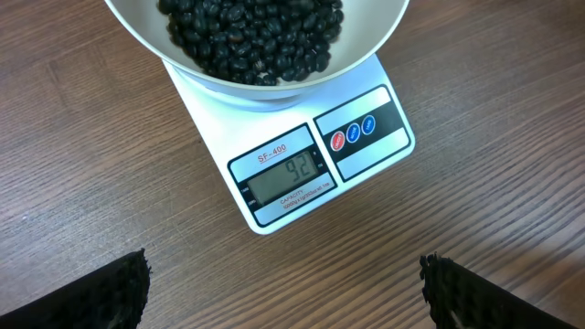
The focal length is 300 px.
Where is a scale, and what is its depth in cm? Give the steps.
Location: (295, 153)
Edge pixels: (210, 151), (380, 63)
Size in pixels = √((380 - 210)² + (151 - 63)²) = 191 px
True size ≈ 15.0 cm
Depth = focal length × true size / size in pixels = 300 × 15.0 / 191 = 23.6 cm
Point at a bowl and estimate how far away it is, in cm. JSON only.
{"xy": [372, 15], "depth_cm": 18.2}
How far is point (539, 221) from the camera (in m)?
0.28
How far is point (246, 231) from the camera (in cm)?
23.5
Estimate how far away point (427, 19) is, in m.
0.28
